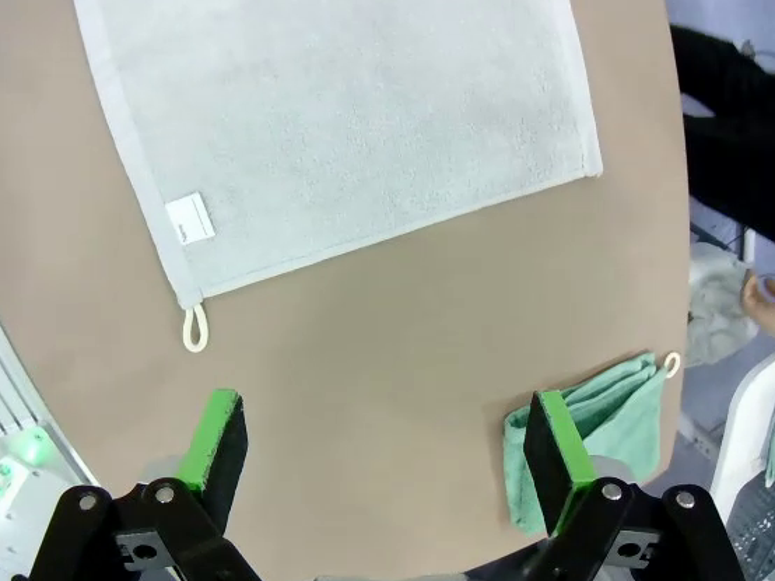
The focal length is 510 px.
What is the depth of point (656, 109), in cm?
37.5
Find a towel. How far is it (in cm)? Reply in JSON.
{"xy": [323, 90], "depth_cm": 31.9}
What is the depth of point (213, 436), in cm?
11.3
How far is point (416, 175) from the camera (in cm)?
35.1
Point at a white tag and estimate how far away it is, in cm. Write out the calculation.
Location: (188, 212)
Edges: (181, 197), (198, 240)
Size in pixels = √((198 - 181)² + (240 - 197)²) = 46 px
True size ≈ 3.2 cm
Distance = focal length × true size / size in pixels = 510 × 3.2 / 46 = 35.5 cm
